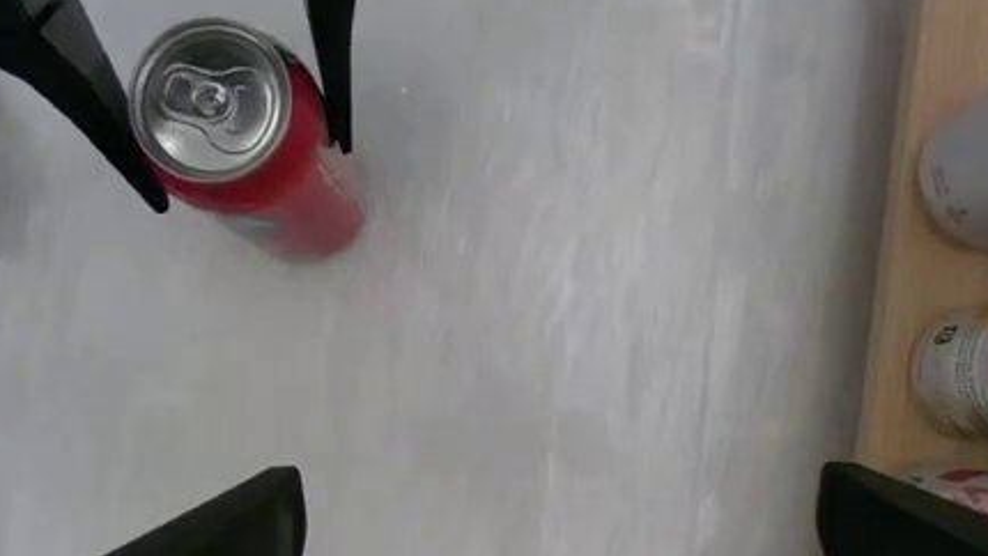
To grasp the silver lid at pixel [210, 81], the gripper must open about 51 millimetres.
